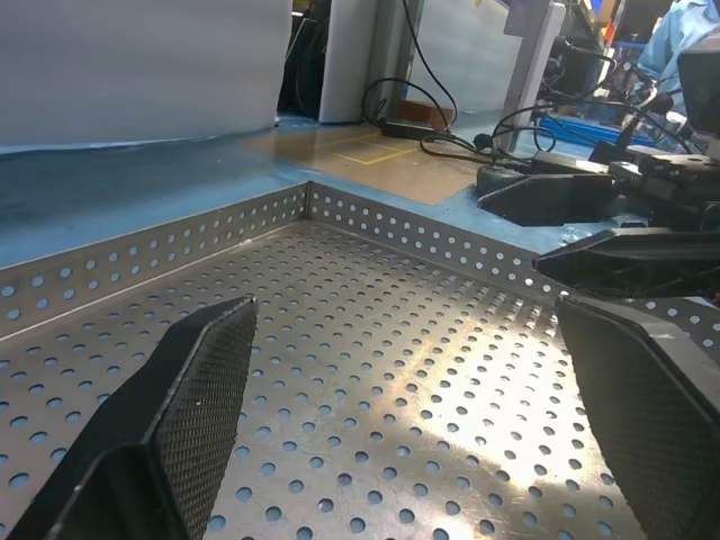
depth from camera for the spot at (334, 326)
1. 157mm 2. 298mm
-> 2.
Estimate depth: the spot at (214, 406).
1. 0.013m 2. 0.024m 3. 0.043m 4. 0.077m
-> 4.
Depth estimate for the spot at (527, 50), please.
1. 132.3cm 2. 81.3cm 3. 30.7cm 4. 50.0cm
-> 2.
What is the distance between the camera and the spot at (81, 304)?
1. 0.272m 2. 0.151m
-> 1.
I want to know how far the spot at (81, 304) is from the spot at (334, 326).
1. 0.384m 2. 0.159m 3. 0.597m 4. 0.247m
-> 2.
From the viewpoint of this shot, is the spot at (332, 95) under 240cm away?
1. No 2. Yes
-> 2.
